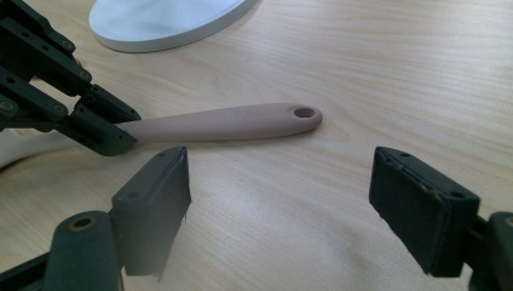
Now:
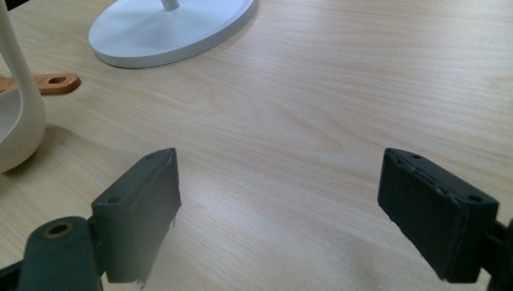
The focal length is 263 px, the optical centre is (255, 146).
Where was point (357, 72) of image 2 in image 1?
[365, 60]
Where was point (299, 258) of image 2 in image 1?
[304, 247]
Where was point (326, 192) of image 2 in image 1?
[331, 181]
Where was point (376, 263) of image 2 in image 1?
[381, 253]
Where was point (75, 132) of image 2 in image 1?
hidden
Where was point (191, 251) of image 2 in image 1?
[196, 238]
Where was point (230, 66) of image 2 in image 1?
[234, 51]
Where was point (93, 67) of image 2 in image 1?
[94, 51]
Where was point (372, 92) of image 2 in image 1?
[379, 81]
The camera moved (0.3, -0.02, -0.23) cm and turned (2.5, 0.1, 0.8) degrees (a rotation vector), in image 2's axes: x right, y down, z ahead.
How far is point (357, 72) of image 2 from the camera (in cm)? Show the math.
Match in image 1: (365, 60)
Lens distortion: small
With the camera's turn undone = (365, 60) rotated by (-2.5, -0.1, -0.8) degrees = (362, 71)
Disparity in x = 362 - 357 = 5 px, too small to triangulate
Estimated depth ~ 20.5 cm
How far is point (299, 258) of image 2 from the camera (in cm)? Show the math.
Match in image 1: (304, 247)
Lens distortion: small
With the camera's turn undone = (304, 247) rotated by (-2.5, -0.1, -0.8) degrees = (306, 260)
Disparity in x = 306 - 299 = 7 px, too small to triangulate
Estimated depth ~ 13.1 cm
